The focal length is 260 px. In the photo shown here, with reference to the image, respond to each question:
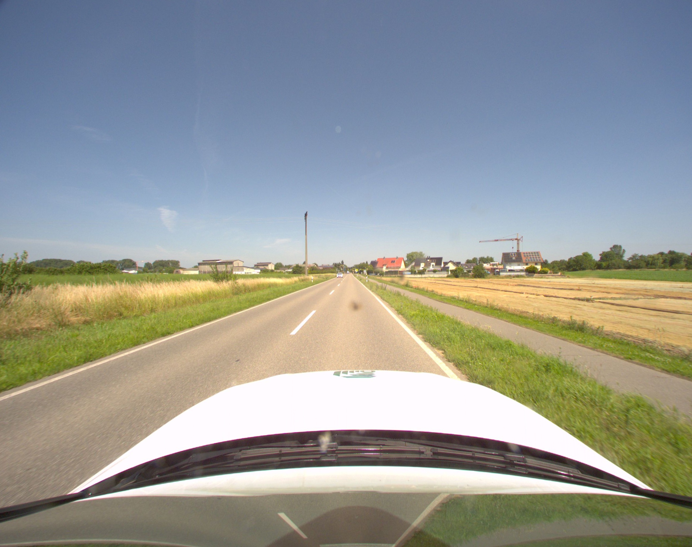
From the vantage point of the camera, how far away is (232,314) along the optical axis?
10.0 meters

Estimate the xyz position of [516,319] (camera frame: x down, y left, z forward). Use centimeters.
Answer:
(195, -690, 1079)

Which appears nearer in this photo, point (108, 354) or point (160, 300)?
point (108, 354)

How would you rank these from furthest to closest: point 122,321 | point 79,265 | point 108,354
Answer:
1. point 79,265
2. point 122,321
3. point 108,354

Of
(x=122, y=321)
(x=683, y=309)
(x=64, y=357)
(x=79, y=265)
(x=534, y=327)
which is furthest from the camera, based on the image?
(x=79, y=265)

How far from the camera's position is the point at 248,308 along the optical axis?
11.7 metres

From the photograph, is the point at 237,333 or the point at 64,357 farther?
the point at 237,333

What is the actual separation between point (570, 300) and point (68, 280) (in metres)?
34.5

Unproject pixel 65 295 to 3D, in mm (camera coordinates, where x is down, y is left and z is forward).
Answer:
(888, 10902, 9897)

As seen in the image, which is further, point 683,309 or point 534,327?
point 683,309

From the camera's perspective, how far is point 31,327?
674cm

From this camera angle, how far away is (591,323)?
10.6 metres

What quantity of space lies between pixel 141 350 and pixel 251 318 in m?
3.66

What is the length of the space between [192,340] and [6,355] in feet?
10.2

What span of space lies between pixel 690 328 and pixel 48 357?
746 inches

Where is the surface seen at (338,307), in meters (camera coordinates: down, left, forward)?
(1.55, 0.53, 11.39)

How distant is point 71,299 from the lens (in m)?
9.84

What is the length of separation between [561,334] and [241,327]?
9.88m

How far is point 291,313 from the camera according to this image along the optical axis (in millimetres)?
9867

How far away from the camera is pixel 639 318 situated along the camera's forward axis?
12275 millimetres

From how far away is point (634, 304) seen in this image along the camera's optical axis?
16.9 metres

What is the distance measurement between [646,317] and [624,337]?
5546mm

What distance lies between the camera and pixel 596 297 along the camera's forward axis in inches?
855
